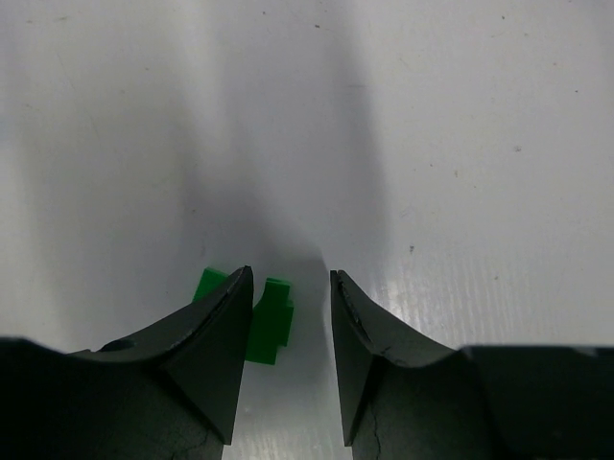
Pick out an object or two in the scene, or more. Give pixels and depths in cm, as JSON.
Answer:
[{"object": "small green lego", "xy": [269, 321], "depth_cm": 15.7}]

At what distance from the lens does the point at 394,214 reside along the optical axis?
0.16 m

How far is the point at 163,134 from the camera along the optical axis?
0.15m

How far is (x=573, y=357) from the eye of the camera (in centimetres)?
3.3

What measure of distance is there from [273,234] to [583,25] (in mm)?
173

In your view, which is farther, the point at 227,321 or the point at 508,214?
the point at 508,214

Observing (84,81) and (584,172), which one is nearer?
(84,81)

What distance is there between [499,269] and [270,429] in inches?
4.81

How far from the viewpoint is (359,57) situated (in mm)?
163

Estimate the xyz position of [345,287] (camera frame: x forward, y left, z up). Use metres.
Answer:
(0.120, -0.013, -0.018)

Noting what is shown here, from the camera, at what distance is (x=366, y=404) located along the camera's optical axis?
2.66 inches

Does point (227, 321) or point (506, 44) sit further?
point (506, 44)

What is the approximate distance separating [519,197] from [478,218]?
0.073 ft

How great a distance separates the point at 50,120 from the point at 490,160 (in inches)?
7.40

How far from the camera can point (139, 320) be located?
0.501ft

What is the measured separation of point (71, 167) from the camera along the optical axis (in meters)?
0.15

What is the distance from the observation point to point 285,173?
0.16 metres

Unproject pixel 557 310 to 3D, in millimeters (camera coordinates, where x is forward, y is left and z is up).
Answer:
(170, -115, -36)
